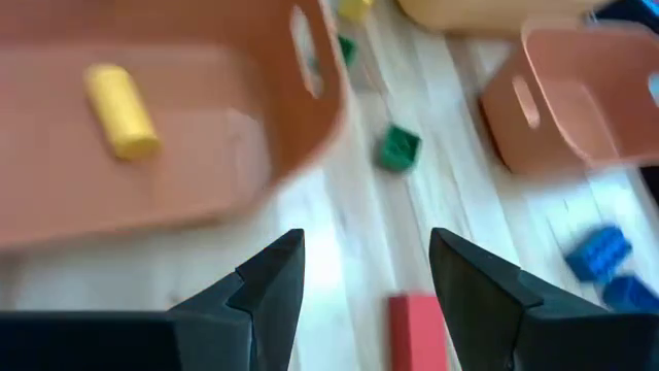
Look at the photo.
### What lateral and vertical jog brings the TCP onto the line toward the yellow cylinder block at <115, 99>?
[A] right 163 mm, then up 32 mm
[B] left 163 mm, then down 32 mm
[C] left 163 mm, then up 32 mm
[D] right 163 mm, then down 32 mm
C

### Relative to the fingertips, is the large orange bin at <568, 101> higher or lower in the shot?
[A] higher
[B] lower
A

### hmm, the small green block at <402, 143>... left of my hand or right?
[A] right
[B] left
A

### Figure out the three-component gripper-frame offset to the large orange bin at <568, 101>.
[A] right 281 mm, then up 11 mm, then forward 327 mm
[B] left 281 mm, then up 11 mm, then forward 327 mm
A

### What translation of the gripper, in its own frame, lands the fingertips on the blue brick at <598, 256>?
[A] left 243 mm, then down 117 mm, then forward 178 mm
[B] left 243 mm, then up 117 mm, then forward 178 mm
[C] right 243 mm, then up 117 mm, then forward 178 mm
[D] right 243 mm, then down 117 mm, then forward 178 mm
D

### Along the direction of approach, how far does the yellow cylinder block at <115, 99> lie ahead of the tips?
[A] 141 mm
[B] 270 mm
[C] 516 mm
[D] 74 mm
A

